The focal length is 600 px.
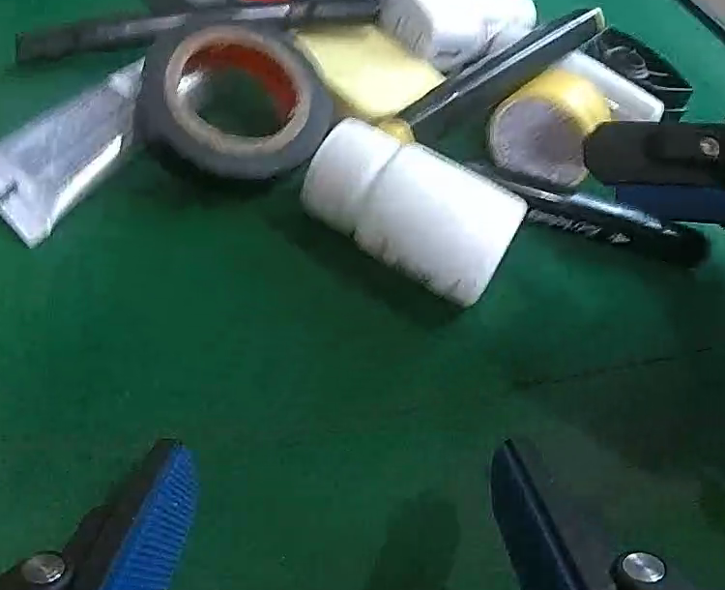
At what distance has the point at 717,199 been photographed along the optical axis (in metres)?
0.185

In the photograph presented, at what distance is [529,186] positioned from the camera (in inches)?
7.71

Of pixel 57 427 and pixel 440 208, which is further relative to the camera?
pixel 440 208

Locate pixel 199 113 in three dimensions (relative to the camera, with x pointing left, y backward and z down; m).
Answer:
(0.057, -0.198, -0.064)

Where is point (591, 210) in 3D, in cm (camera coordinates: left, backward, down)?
(-8.0, -19.8, -3.0)

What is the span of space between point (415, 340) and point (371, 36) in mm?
130

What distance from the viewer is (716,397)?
17.7 cm

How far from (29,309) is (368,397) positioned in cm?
9.1

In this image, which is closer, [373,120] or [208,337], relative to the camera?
[208,337]

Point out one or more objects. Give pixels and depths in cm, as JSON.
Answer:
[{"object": "black pen", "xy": [602, 225], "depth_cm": 20.1}, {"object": "silver tube", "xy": [51, 160], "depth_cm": 16.2}, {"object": "black tape roll", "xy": [232, 100], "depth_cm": 20.6}, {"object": "white bottle", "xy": [415, 212], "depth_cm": 15.3}]

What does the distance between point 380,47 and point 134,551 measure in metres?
0.196

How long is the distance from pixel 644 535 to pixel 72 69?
25.2 centimetres

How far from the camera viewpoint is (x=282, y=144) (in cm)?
16.8

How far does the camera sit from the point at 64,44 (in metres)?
0.195

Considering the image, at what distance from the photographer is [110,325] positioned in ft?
0.467

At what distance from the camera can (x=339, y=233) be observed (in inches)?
7.08

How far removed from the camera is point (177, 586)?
10.9 centimetres
